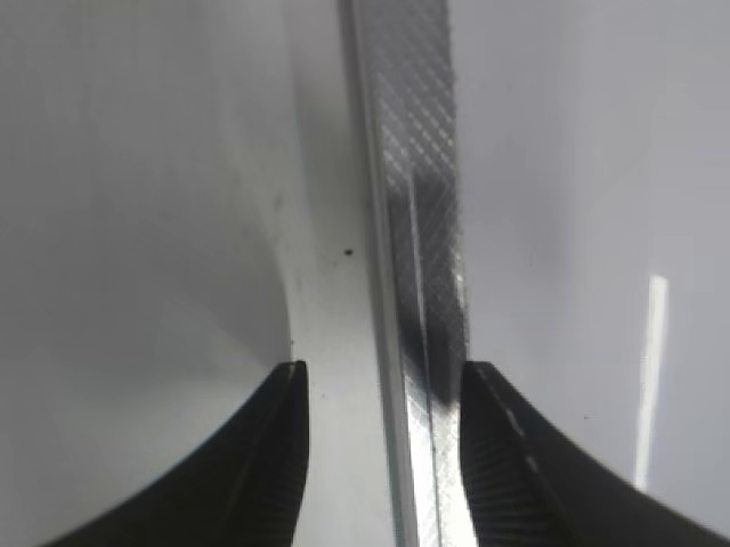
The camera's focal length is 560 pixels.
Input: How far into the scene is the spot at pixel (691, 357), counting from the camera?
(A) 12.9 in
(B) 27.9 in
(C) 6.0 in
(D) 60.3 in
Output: C
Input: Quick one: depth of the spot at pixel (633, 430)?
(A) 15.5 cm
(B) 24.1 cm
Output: A
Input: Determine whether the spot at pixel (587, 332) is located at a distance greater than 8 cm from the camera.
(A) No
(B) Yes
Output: B
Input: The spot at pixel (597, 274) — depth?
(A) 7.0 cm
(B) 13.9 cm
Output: B
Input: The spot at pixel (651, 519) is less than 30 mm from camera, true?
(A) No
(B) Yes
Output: A
